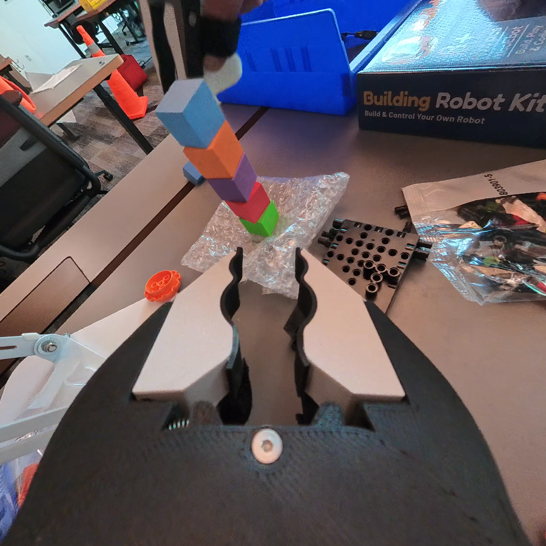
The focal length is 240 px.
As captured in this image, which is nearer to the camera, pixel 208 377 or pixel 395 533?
pixel 395 533

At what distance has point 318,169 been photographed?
278 millimetres

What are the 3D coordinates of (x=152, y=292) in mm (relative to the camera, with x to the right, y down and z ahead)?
(-118, 19, 236)

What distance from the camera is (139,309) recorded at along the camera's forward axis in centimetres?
25.4

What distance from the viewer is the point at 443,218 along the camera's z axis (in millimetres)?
193

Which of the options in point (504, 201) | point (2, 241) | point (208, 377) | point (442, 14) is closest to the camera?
point (208, 377)

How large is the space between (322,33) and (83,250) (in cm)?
39.8

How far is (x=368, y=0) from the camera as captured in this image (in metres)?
0.358

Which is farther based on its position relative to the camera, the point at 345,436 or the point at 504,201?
the point at 504,201

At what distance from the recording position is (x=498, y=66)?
0.185 m

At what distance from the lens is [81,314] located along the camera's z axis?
28.4 cm

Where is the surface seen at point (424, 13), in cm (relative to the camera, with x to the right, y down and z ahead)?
(15.6, -26.7, 25.8)

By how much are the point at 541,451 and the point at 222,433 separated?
17.2 cm

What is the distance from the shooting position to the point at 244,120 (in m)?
0.387

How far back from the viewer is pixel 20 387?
0.251 meters

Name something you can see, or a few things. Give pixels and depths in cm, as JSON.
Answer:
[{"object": "counter", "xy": [456, 350], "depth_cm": 15.6}, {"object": "dark kit box", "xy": [456, 90], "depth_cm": 20.7}, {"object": "orange gear", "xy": [162, 285], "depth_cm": 24.4}, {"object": "leaning tower", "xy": [220, 162], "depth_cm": 16.3}, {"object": "black perforated plate", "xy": [371, 257], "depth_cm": 17.9}]

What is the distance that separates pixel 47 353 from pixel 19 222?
43.48 inches

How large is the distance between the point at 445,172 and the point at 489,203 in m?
0.053
